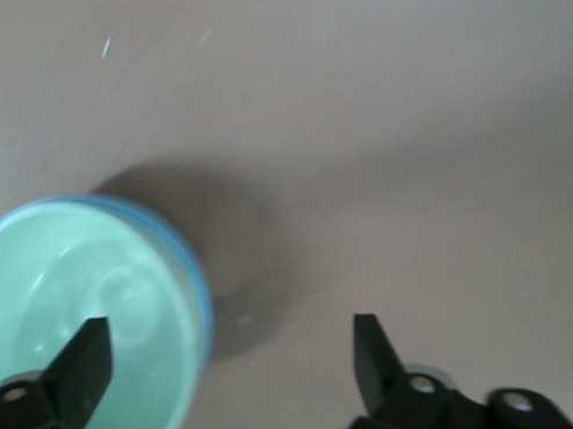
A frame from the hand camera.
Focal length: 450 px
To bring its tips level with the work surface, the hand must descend 11 centimeters.
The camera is 26 centimeters above the work surface.
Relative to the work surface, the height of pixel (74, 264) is 2 centimeters.
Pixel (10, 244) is 5 centimeters above the work surface.
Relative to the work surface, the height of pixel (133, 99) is 0 centimeters.
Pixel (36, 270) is 3 centimeters above the work surface.
